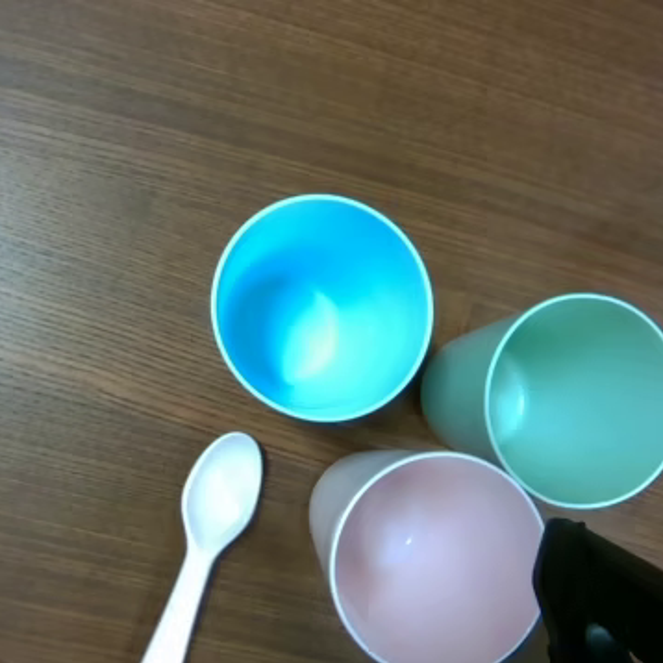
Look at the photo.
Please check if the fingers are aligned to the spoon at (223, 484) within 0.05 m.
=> Nope.
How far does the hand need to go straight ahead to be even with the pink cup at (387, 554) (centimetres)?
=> Estimated 12.3 cm.
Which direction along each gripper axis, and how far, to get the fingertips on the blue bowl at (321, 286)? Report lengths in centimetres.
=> The fingertips will meet the blue bowl at (321, 286) after a gripper-frame move of 3.3 cm to the right, 3.1 cm down and 19.0 cm forward.
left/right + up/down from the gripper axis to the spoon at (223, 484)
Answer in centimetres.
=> In the tool frame, pointing the fingers straight at the spoon at (223, 484) calls for a shift of 1.2 cm to the left and 10.6 cm down.
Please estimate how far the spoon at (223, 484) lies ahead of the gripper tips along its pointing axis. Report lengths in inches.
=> I'd say 5.6 in.
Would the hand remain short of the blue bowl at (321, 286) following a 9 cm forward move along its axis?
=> Yep.
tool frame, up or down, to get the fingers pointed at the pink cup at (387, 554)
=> In the tool frame, the vertical direction toward the pink cup at (387, 554) is down.
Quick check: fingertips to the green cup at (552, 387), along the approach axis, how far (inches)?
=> It's 6.5 in.
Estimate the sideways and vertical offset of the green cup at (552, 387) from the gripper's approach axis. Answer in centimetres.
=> The in-plane displacement from the gripper axis to the green cup at (552, 387) amounts to 13.9 cm to the right and 7.1 cm down.
